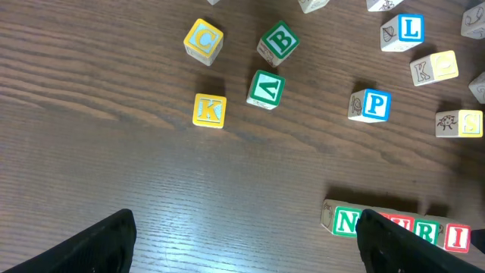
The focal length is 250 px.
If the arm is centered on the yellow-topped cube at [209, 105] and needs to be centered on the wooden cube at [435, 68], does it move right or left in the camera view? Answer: right
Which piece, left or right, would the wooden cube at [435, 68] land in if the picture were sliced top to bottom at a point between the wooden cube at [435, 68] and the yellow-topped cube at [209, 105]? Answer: right
